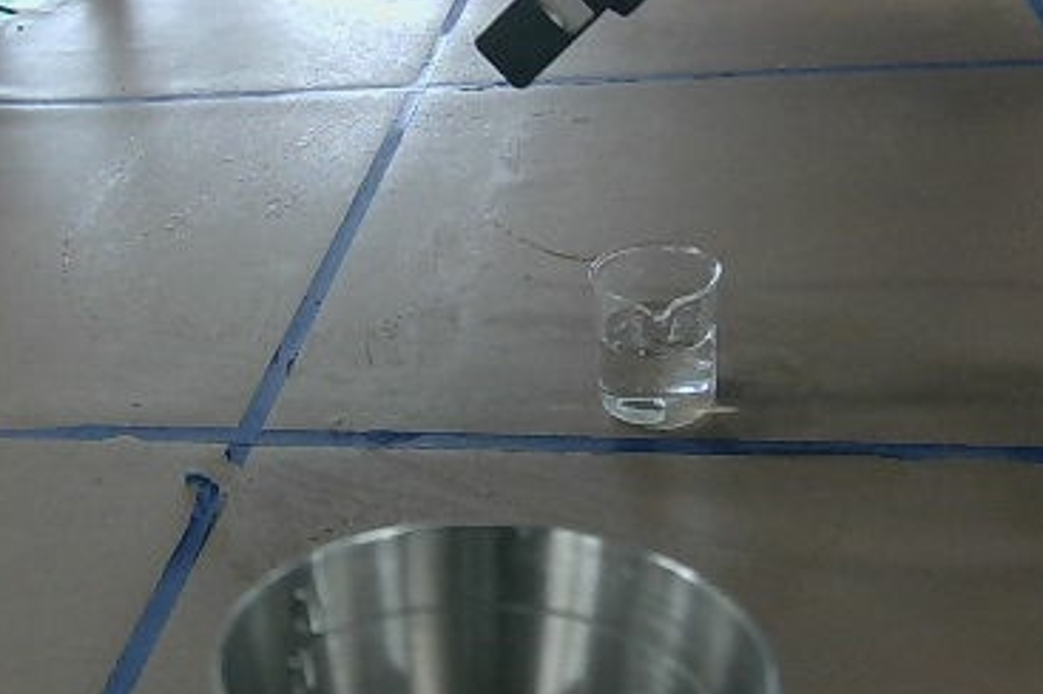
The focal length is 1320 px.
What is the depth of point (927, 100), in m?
0.759
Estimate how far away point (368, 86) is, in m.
0.890
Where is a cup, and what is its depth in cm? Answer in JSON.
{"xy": [669, 351], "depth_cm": 50.0}
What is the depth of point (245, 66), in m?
0.954
